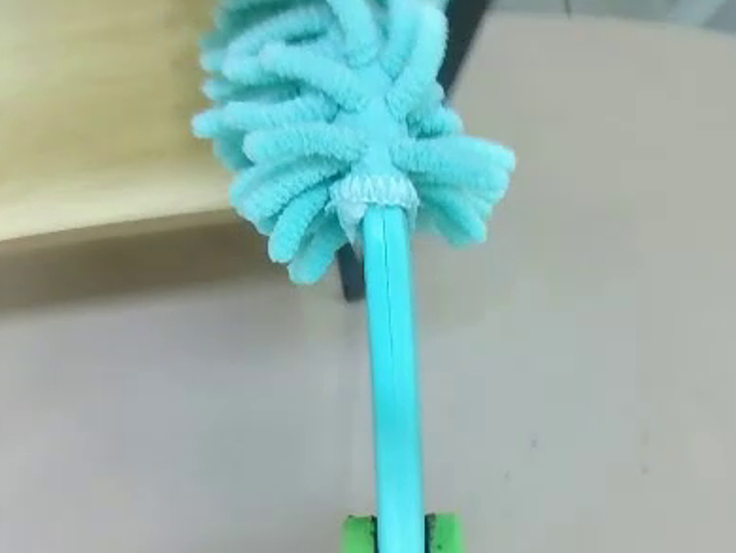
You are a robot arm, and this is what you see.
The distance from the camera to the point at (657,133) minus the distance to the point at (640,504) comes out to 3 inches.
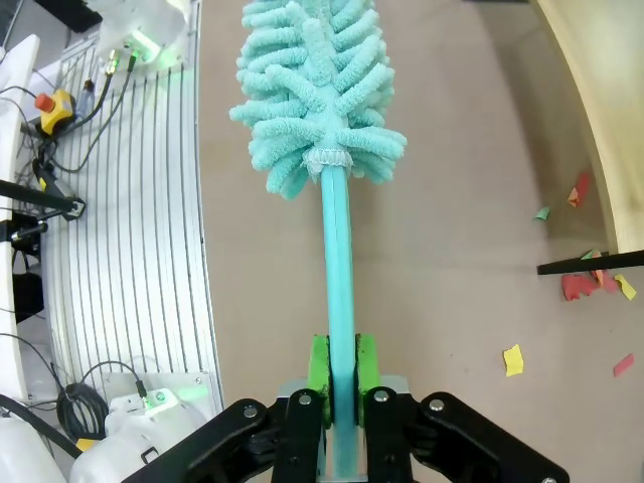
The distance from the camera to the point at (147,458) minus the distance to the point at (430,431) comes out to 12 inches.
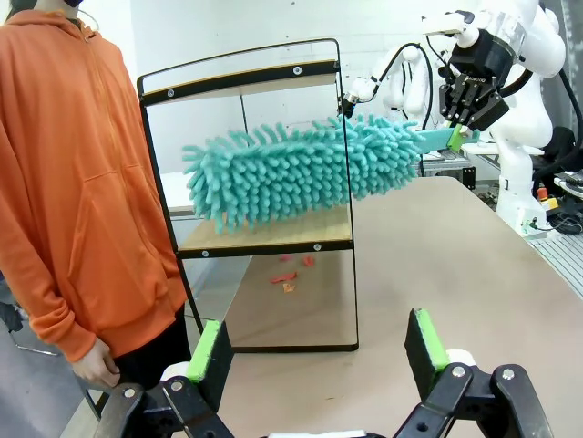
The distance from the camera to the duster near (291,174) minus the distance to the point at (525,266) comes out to -7 inches.
